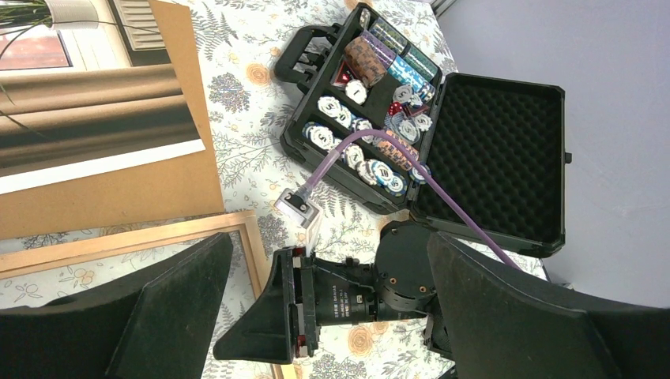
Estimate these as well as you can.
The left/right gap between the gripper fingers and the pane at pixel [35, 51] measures 12.8 inches to the left.
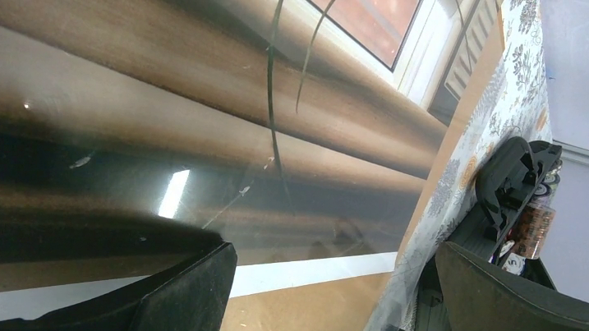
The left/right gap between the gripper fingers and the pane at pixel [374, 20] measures 0.7 inches to the right.
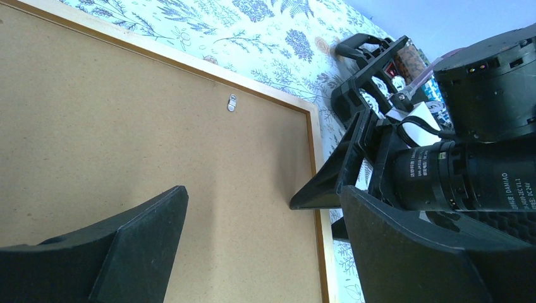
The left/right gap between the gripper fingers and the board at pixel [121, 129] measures 4.8 inches to the left.
